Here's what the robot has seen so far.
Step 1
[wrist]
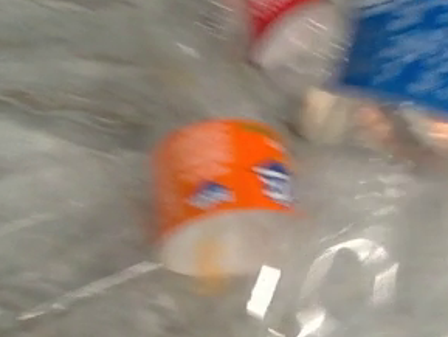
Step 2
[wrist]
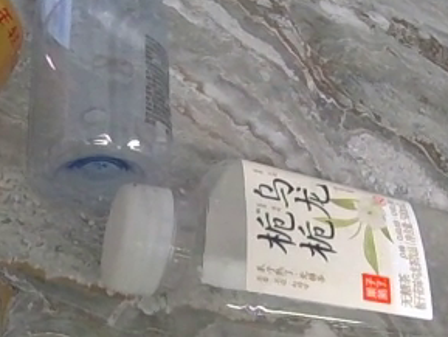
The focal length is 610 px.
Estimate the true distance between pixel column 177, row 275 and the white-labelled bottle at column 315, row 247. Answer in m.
0.053

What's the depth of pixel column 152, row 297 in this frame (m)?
0.246

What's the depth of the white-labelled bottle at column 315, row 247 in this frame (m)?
0.228

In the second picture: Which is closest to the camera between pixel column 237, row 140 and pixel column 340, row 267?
pixel column 340, row 267

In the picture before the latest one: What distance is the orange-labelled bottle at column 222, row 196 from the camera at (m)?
0.262

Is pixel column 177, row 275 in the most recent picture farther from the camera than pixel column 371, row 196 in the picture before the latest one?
no

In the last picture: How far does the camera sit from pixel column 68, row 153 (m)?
0.216

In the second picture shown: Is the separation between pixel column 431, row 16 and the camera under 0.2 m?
no

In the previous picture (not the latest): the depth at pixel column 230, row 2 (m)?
0.396

